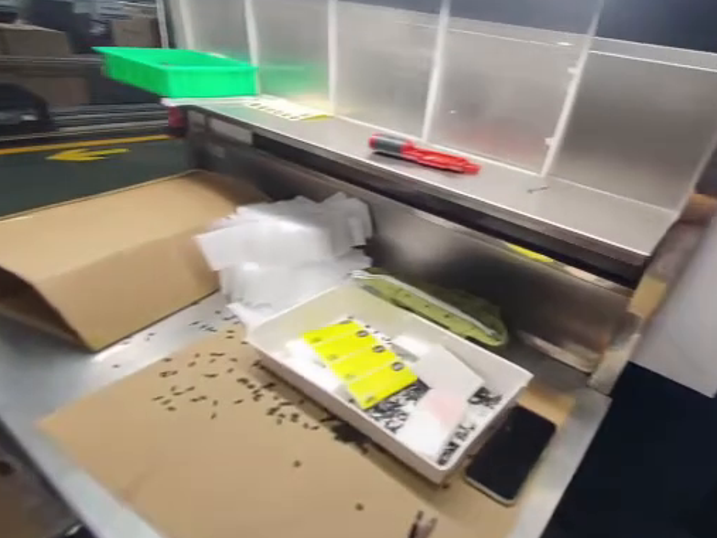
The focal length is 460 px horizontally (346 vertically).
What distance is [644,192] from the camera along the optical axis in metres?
0.51

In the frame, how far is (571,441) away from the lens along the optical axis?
66.3 centimetres

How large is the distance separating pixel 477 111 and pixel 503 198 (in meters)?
0.17

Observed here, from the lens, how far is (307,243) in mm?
896

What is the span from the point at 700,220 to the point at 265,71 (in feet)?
2.74

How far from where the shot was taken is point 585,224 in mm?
597

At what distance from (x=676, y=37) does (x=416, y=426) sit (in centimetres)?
70.5

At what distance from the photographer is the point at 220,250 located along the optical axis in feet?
2.95

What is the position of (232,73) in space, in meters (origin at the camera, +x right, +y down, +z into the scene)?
(-0.230, -0.472, 0.867)

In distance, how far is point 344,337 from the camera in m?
0.83

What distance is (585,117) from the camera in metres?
0.50

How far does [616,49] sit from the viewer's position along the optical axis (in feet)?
1.41

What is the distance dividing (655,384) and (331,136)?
77.8 centimetres

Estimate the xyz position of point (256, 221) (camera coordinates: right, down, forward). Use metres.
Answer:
(-0.178, -0.117, 0.915)

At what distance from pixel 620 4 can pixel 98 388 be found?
94.3 cm

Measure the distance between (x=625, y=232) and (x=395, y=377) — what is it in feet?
1.44

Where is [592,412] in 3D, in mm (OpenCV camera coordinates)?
(359, 296, 708)

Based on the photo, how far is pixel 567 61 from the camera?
0.47 m
